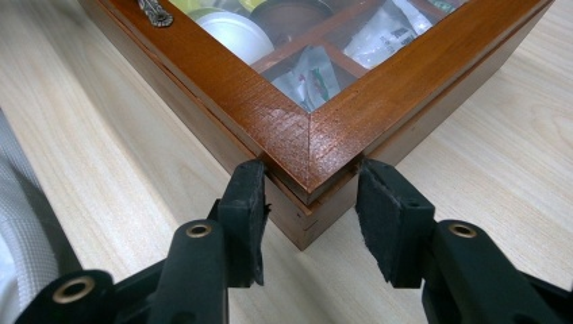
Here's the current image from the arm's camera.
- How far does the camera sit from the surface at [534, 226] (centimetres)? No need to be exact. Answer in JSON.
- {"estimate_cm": 14}
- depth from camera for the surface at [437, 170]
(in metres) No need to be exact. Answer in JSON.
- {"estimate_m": 0.16}
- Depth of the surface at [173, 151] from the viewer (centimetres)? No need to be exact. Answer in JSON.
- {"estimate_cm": 17}
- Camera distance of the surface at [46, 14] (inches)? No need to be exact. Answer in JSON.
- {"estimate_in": 9}
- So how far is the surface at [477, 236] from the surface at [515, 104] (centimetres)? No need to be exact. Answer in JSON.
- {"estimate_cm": 16}
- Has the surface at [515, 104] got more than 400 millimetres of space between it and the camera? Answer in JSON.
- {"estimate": false}
